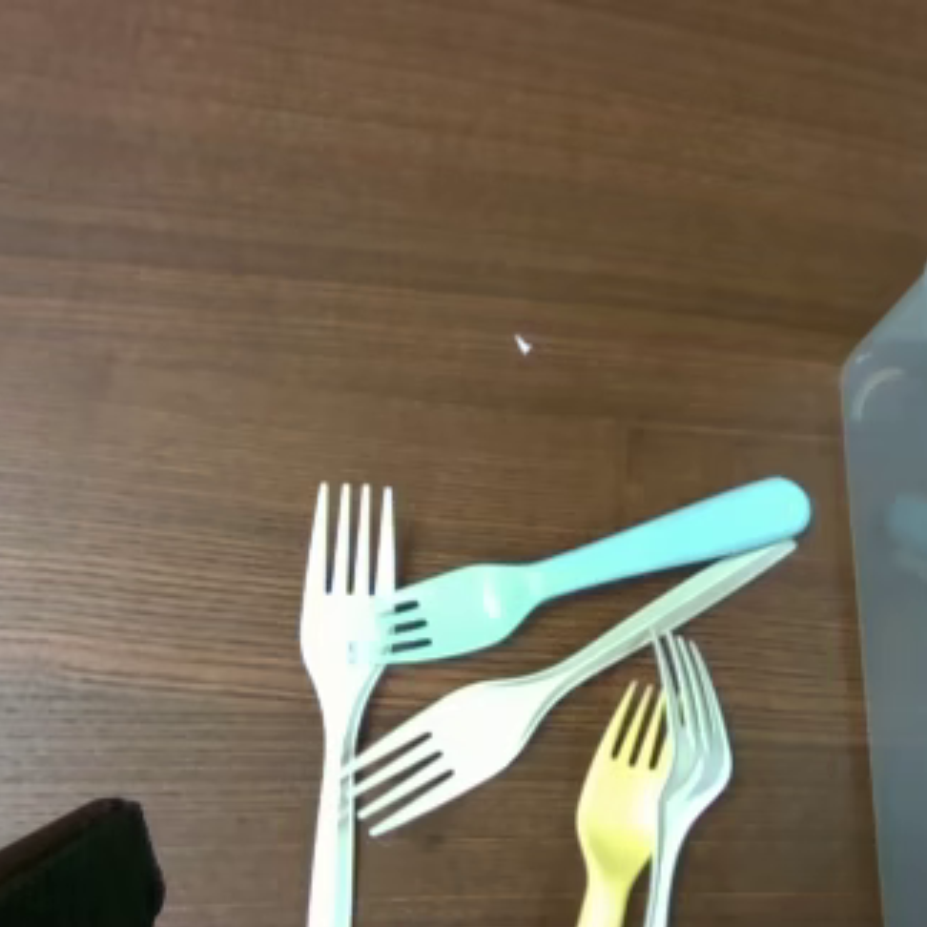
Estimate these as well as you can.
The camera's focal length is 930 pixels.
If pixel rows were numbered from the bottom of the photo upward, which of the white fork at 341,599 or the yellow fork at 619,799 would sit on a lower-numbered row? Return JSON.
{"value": "the yellow fork"}
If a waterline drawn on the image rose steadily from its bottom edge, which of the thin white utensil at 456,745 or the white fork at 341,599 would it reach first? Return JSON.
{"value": "the thin white utensil"}
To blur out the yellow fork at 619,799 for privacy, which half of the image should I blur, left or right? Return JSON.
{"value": "right"}
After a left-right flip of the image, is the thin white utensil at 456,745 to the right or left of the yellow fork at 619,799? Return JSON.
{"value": "right"}
